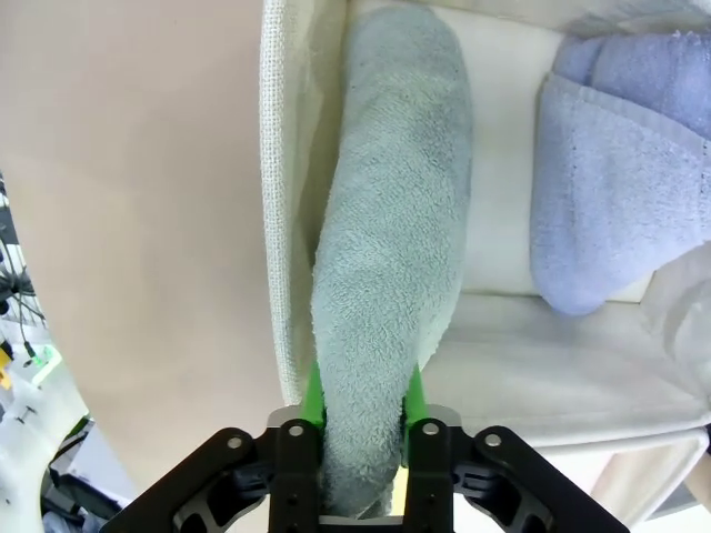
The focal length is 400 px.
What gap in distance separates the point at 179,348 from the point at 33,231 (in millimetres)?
192

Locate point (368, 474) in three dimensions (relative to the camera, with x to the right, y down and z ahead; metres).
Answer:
(0.002, 0.057, 0.105)

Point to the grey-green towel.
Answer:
(389,255)

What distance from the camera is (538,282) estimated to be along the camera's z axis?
267 millimetres

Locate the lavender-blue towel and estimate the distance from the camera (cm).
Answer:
[617,167], 15.0 cm

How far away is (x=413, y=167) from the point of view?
14.0 cm

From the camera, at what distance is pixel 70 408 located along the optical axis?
0.55 metres

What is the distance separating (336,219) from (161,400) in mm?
371

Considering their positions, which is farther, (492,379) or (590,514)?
(492,379)

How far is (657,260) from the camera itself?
163 millimetres

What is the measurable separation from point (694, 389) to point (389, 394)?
24.5 centimetres

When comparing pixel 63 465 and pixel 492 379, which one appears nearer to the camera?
pixel 492 379

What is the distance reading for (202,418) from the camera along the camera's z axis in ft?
1.32

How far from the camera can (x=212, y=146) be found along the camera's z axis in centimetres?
25.7

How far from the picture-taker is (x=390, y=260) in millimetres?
128

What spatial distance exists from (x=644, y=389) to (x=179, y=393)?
420 millimetres

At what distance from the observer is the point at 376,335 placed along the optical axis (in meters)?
0.12

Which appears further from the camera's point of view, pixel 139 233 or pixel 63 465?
pixel 63 465

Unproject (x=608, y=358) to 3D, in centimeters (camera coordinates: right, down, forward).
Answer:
(17.1, 5.7, 23.9)
